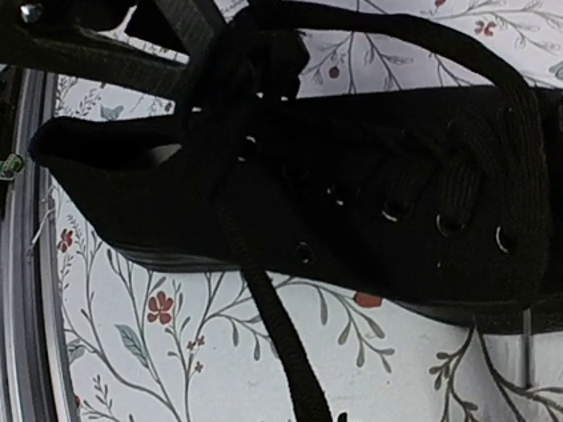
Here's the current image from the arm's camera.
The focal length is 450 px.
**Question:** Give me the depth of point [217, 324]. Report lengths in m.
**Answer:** 0.184 meters.

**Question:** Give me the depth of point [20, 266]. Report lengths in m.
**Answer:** 0.262 meters.

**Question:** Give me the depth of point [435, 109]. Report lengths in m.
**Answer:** 0.147 meters.

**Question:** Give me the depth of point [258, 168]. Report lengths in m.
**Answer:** 0.145 meters.

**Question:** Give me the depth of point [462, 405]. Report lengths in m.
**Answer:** 0.133 meters.

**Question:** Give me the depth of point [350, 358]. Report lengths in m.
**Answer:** 0.156 meters.

